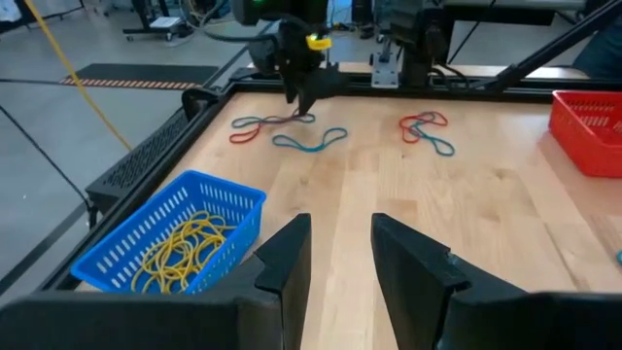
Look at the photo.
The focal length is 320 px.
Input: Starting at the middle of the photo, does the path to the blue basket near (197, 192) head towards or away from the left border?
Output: towards
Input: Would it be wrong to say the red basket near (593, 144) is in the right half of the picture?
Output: no
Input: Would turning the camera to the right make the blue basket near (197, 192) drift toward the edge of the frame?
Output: yes
